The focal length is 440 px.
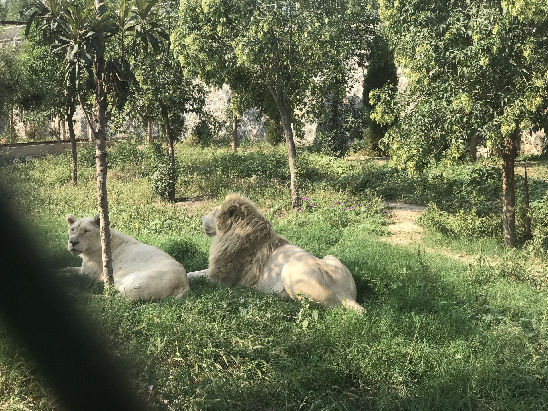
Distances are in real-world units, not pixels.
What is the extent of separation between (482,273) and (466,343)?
233 centimetres

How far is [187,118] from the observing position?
1041 inches

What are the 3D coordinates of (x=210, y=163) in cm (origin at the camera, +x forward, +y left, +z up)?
(1638, 236, 157)

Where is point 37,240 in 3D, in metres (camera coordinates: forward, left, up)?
(6.64, 3.56, -0.52)

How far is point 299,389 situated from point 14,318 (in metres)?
2.29

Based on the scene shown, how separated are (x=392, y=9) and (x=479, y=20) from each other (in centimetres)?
233

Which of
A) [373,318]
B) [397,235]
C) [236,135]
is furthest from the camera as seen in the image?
[236,135]

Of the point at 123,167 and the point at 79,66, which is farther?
the point at 123,167

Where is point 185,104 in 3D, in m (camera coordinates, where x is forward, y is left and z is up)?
(13.55, 2.71, 3.10)

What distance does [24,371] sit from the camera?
2.90 metres

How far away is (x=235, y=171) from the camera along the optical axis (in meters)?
14.5

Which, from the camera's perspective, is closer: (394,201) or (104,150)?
(104,150)

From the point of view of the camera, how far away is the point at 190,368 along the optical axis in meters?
3.18

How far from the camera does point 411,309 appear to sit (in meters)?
4.60

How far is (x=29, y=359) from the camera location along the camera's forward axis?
2.99 metres

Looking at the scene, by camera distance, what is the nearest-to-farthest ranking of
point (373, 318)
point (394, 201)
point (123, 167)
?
point (373, 318)
point (394, 201)
point (123, 167)

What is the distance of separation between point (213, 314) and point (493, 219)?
686 centimetres

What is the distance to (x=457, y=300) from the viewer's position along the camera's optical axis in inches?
186

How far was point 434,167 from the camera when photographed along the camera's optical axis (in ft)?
46.2

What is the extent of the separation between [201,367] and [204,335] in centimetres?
33

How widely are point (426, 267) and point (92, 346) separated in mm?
4112

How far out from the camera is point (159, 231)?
847 centimetres

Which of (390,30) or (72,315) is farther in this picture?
(390,30)
